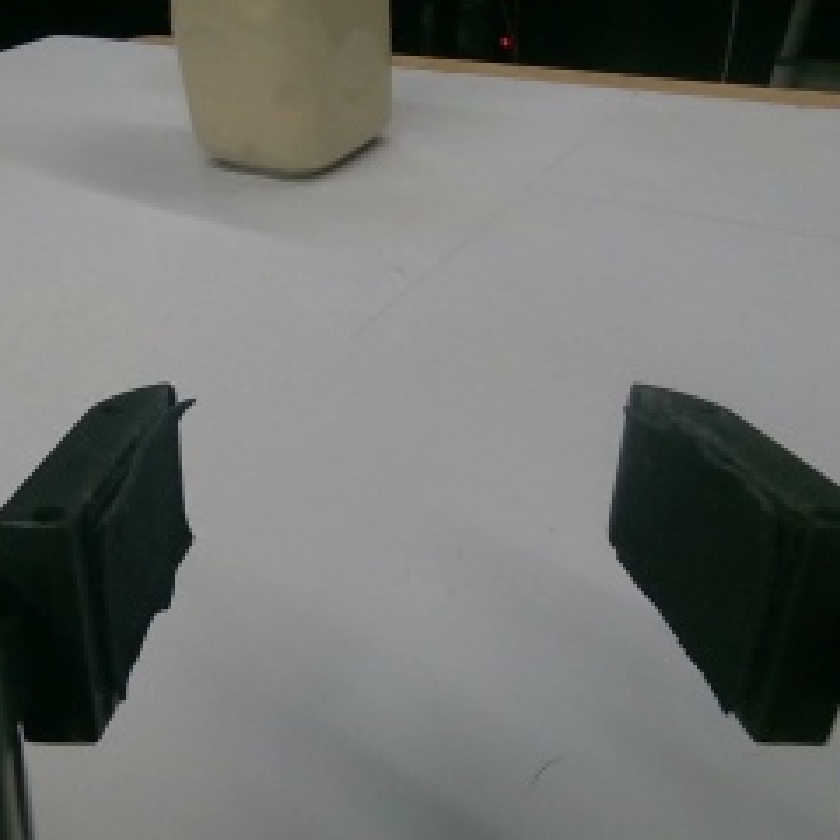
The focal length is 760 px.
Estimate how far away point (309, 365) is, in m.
0.23
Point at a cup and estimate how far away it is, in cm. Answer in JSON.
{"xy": [285, 82], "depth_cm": 31.8}
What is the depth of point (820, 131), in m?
0.34
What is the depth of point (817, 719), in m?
0.08
